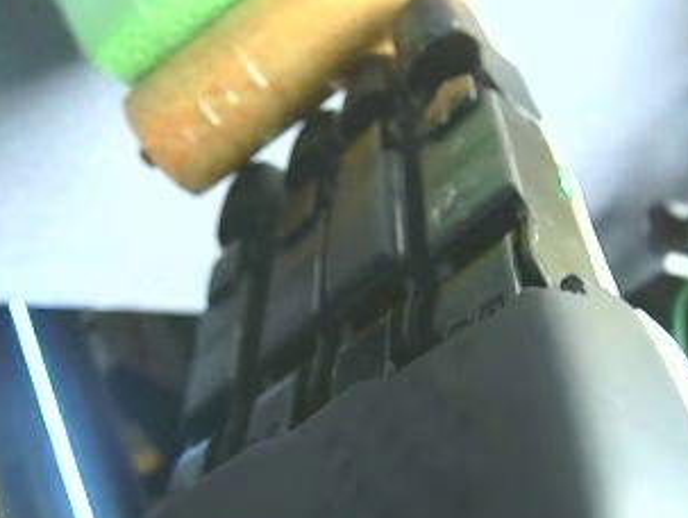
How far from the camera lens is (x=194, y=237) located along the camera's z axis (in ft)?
1.17

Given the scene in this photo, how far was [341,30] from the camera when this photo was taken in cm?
16.4

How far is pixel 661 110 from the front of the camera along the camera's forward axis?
1.648ft

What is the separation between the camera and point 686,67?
473 mm

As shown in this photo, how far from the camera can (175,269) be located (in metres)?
0.37

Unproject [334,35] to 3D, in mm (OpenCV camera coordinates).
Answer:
(-2, -48, 164)

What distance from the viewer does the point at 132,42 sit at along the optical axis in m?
0.17

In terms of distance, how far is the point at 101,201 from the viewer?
299mm

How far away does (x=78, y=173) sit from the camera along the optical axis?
280mm

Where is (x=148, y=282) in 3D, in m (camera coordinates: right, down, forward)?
(-0.098, 0.012, 0.365)

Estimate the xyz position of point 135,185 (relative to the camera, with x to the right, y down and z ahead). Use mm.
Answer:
(-86, -31, 304)

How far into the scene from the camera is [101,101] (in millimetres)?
258
